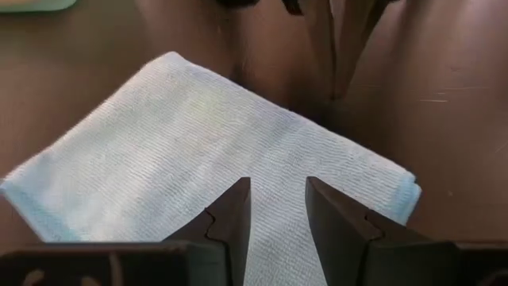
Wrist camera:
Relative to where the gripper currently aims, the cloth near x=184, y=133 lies 6 cm left and 0 cm up.
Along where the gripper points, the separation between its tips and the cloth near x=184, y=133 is 8 cm.
